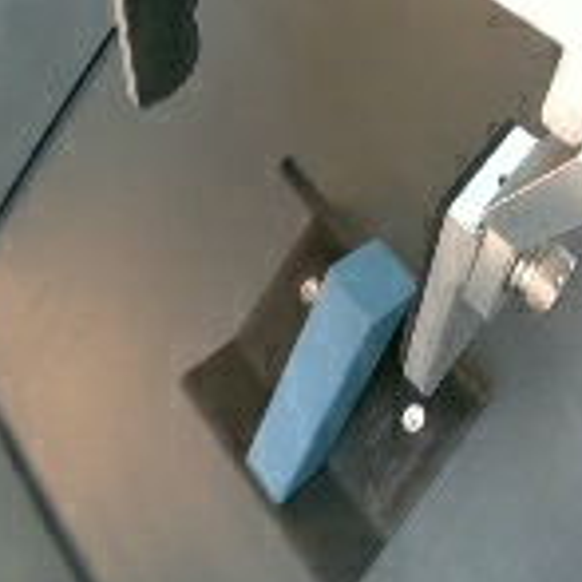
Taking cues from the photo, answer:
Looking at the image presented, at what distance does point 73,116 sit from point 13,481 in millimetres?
188

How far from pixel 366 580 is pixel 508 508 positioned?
78 millimetres

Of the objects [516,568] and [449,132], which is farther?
[449,132]

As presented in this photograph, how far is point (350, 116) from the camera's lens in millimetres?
363

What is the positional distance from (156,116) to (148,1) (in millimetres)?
258

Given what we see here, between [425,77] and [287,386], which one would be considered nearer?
[287,386]

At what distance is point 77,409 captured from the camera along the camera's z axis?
39.0 centimetres

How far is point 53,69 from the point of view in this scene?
1.339 feet

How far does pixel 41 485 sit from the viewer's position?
0.391 meters

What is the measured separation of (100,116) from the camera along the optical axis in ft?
1.353

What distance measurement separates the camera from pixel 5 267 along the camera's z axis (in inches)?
16.56

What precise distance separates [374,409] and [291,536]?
0.220ft

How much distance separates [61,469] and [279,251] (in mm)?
177

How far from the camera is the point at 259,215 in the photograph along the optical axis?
37.1 centimetres

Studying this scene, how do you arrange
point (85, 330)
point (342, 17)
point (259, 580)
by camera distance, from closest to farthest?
point (259, 580) → point (342, 17) → point (85, 330)

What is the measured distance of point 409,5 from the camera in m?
0.361

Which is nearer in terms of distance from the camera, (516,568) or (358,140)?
(516,568)

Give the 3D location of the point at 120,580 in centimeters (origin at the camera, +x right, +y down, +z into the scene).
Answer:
(-10.4, 13.2, 36.7)

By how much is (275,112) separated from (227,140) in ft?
0.106

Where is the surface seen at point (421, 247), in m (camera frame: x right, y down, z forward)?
(0.071, -0.018, 0.342)

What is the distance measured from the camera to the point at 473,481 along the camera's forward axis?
31.9 centimetres

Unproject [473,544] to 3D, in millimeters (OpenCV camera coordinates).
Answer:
(92, 96, 315)

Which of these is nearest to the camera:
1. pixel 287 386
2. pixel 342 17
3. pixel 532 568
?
pixel 287 386
